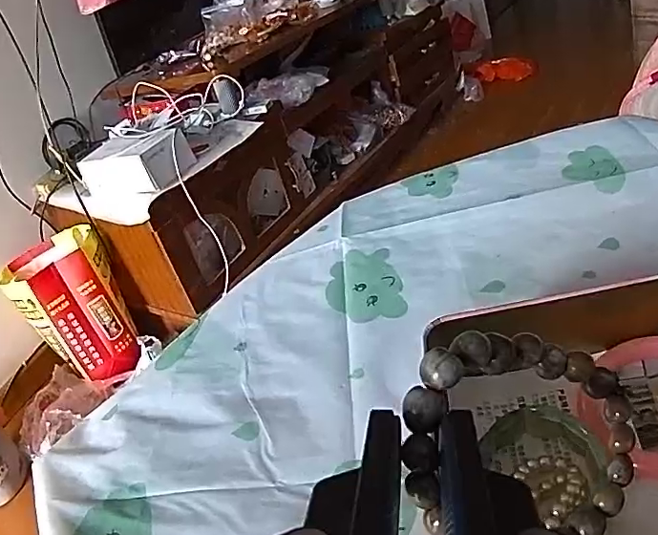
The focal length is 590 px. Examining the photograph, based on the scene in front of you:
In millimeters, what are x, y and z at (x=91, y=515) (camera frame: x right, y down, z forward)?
(-120, 119, 254)

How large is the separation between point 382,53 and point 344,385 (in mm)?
1593

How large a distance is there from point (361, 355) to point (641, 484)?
0.510 ft

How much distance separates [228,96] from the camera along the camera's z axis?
1271mm

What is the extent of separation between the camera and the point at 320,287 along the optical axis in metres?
0.358

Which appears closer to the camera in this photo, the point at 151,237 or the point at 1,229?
the point at 151,237

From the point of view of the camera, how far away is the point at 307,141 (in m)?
1.578

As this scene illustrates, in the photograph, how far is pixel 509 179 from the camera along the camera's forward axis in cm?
39.9

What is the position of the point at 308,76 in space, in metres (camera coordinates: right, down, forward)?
(-0.059, -0.481, 1.439)

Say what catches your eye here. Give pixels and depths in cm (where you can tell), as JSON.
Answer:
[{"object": "pink bangle", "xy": [656, 351]}, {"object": "green-patterned cloth", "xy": [265, 401], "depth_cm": 29.5}, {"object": "dark bead bracelet", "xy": [508, 348]}]

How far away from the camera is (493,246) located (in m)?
0.348

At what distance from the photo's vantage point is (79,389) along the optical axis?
1181 millimetres

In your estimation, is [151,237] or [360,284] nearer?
[360,284]

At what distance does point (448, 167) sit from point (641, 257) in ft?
0.565

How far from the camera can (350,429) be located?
27.0cm

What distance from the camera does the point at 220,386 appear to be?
310 millimetres

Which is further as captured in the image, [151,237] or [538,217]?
[151,237]

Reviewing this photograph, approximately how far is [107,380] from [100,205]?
15.24 inches
